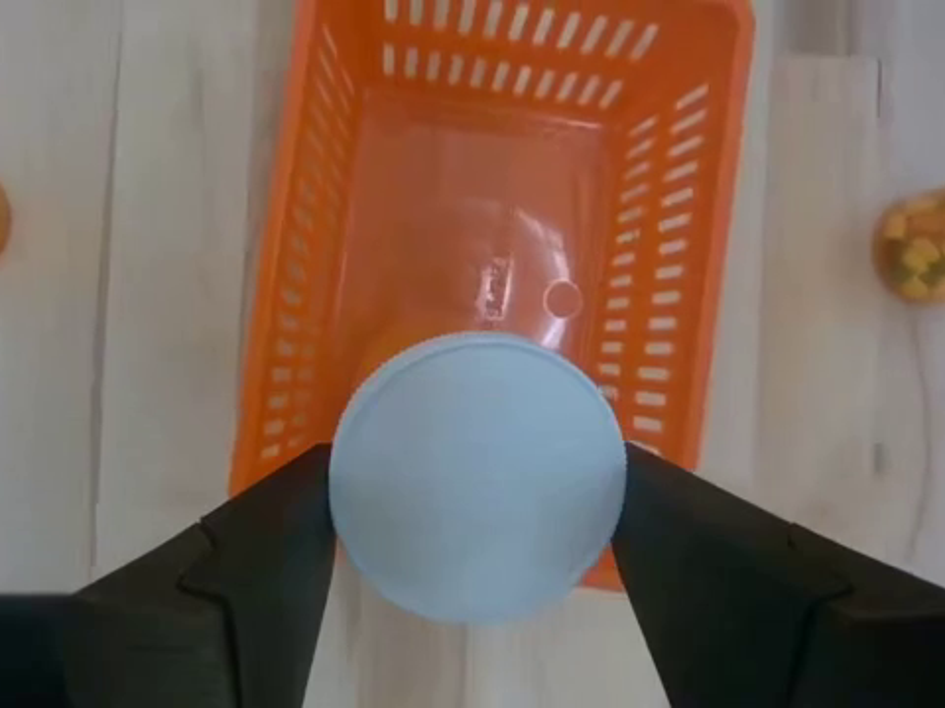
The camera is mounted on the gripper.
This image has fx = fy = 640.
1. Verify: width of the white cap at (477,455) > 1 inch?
Yes.
